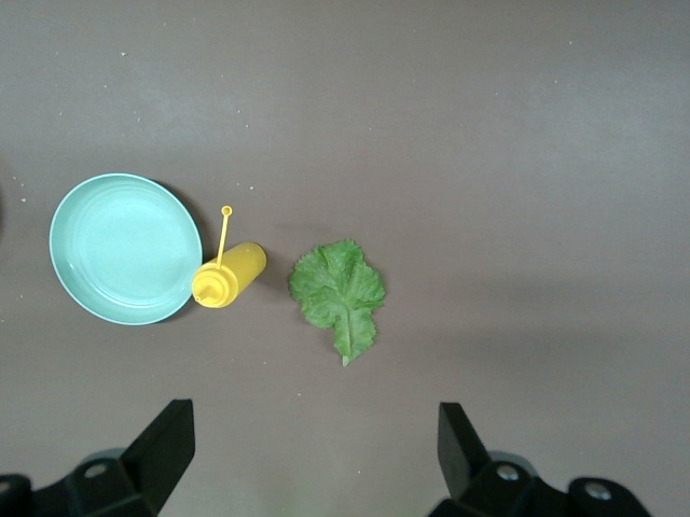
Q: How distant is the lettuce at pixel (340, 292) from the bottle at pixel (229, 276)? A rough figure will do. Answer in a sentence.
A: Measured in 3D, the distance from the bottle to the lettuce is 18 centimetres.
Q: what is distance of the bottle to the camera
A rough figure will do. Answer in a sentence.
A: Relative to the camera, the bottle sits at a depth of 41 centimetres.
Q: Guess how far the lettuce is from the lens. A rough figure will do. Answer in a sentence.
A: The scene depth at the lettuce is 55 centimetres.
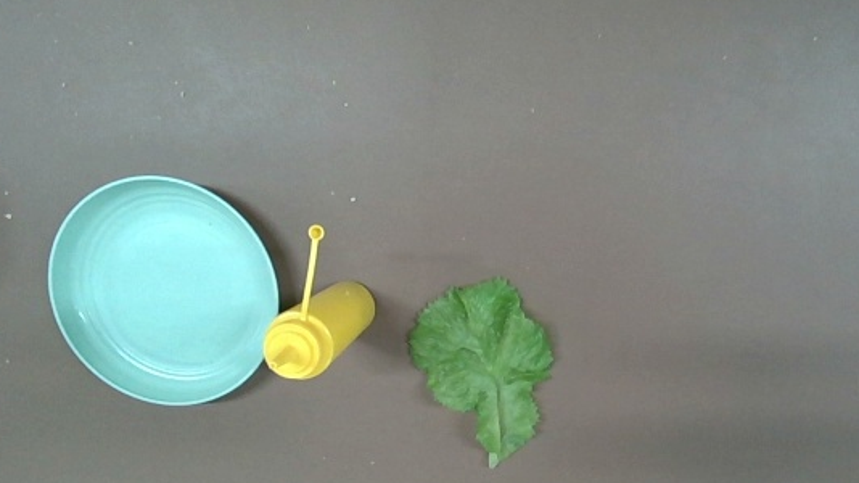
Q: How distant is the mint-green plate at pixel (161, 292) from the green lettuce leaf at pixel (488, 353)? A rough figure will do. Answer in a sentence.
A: Measured in 3D, the distance from the green lettuce leaf to the mint-green plate is 29 centimetres.
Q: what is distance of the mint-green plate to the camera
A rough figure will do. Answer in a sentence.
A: Relative to the camera, the mint-green plate sits at a depth of 55 centimetres.
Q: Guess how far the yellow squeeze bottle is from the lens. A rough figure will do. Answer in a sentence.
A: The scene depth at the yellow squeeze bottle is 41 centimetres.
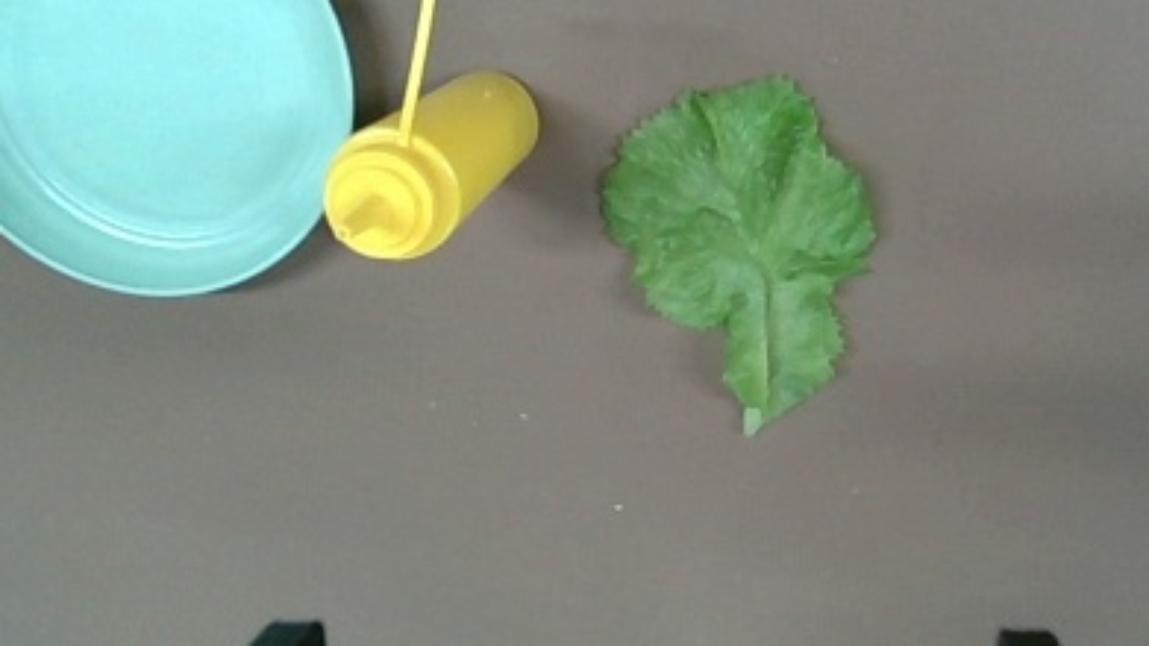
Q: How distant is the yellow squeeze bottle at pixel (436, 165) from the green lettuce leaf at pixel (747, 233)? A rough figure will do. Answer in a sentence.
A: Measured in 3D, the distance from the green lettuce leaf to the yellow squeeze bottle is 17 centimetres.
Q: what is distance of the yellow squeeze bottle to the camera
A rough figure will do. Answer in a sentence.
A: Relative to the camera, the yellow squeeze bottle sits at a depth of 39 centimetres.
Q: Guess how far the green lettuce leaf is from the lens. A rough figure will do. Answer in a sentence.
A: The scene depth at the green lettuce leaf is 52 centimetres.
